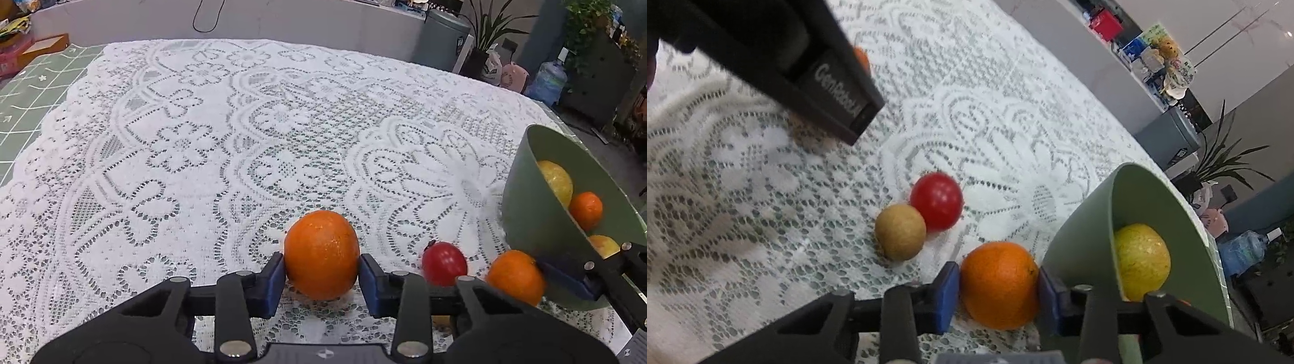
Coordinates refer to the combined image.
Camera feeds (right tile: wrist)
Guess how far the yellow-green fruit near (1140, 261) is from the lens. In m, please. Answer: 0.228 m
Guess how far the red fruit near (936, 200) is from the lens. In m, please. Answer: 0.175 m
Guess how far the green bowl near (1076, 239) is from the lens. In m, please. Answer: 0.175 m
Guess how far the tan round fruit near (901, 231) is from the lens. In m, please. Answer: 0.153 m
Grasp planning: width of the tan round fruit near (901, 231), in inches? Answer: 1.0 in
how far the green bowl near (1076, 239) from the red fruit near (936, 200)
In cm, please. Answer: 7.8 cm
